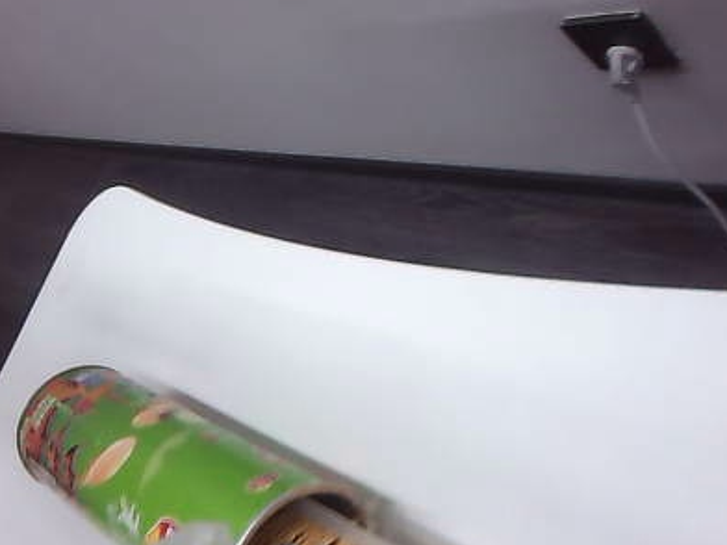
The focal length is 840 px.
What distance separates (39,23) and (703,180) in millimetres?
1137

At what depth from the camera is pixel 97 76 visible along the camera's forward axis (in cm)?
166.7

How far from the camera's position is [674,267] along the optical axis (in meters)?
1.05

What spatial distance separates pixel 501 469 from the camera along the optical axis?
33.6 cm

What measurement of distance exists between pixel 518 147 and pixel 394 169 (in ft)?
1.06

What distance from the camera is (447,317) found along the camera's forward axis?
38.5 centimetres

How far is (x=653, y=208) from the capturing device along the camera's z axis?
110.5 centimetres

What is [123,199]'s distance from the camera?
2.125 feet

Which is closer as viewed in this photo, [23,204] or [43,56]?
[43,56]

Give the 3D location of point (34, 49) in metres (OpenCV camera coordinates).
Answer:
(-0.646, -0.439, 1.655)

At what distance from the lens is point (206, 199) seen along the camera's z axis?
5.981 ft

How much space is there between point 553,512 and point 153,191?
1780 mm

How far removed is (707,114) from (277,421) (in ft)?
2.08

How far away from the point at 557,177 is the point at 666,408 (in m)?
0.93

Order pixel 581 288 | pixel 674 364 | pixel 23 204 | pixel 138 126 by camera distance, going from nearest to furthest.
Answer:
pixel 674 364
pixel 581 288
pixel 138 126
pixel 23 204

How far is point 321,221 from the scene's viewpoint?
1.55 m

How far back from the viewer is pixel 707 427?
0.29 metres

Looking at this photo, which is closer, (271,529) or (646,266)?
(271,529)

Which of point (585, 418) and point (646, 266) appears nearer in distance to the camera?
point (585, 418)

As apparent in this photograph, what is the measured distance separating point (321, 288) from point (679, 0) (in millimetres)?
456

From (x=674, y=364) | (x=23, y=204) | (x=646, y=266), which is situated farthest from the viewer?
(x=23, y=204)

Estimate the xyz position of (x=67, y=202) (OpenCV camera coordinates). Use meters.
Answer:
(-0.778, -0.184, 2.231)

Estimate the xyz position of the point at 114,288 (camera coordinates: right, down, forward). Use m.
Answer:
(-0.176, 0.011, 0.601)
